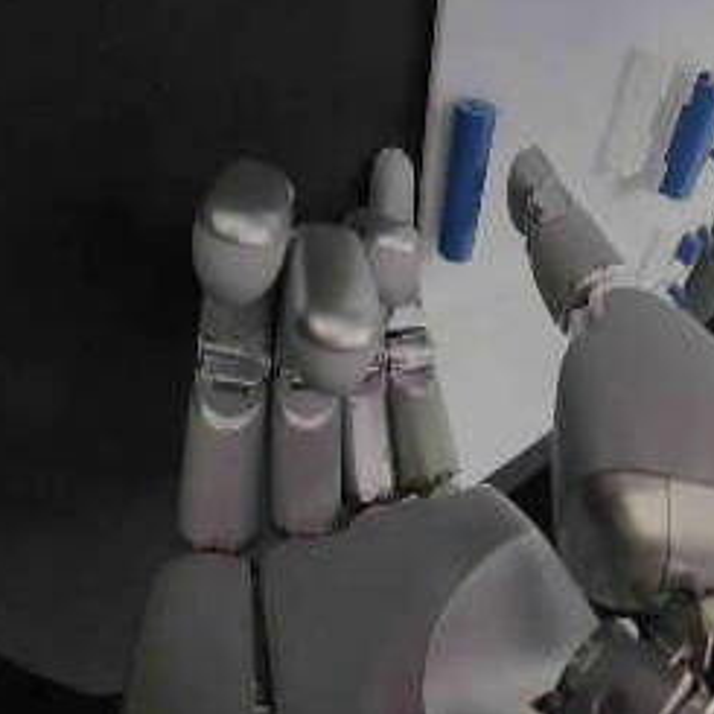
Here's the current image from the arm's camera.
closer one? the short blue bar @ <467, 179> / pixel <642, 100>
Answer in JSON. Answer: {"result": "short blue bar @ <467, 179>"}
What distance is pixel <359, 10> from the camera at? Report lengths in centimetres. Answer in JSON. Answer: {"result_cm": 9.3}
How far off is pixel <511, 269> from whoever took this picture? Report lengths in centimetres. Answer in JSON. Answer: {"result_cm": 18.0}
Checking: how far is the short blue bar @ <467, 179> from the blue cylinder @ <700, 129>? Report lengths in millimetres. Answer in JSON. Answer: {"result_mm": 147}
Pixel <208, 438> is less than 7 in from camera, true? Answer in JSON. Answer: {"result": true}
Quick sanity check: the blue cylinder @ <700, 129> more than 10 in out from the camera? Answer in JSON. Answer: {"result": false}
